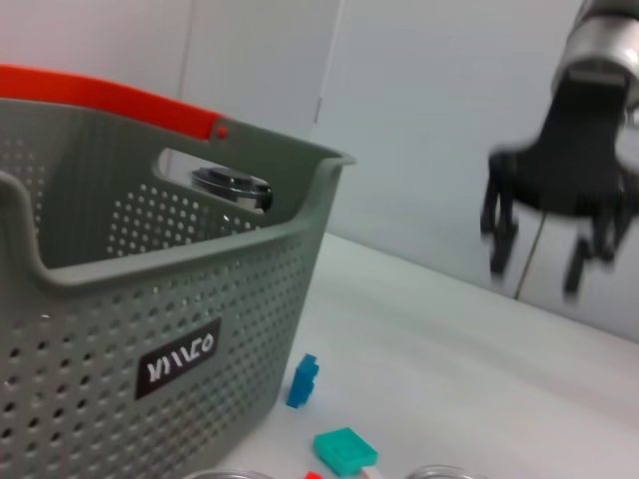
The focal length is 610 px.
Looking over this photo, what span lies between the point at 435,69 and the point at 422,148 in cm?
11.6

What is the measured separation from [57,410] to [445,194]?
768 mm

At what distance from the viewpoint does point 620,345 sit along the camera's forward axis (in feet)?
2.672

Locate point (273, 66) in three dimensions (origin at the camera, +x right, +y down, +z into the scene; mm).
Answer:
(-54, -240, 821)

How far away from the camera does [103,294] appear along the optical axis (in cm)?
22.3

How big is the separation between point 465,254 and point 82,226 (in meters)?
0.591

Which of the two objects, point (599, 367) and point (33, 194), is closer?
point (33, 194)

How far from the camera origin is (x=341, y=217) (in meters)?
1.009

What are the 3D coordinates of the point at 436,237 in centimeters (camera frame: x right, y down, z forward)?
(19.0, -1.1, 93.8)

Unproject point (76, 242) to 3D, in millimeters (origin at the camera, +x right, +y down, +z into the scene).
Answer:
(-199, -1, 513)

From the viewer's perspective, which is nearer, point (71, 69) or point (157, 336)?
point (157, 336)

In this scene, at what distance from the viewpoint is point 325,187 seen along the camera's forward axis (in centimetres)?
35.7

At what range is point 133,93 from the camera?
49.2 centimetres

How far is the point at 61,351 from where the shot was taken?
0.216 m

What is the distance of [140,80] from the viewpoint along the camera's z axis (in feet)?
1.974

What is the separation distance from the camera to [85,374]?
231mm

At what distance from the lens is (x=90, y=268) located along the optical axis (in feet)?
0.688

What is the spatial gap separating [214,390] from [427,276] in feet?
2.049

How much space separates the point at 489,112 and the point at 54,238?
0.624m

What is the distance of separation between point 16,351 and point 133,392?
68 millimetres

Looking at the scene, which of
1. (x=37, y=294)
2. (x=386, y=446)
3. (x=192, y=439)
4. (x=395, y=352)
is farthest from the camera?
(x=395, y=352)

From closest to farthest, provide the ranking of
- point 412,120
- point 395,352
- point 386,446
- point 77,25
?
1. point 386,446
2. point 77,25
3. point 395,352
4. point 412,120

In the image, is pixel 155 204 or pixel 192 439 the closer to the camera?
pixel 192 439
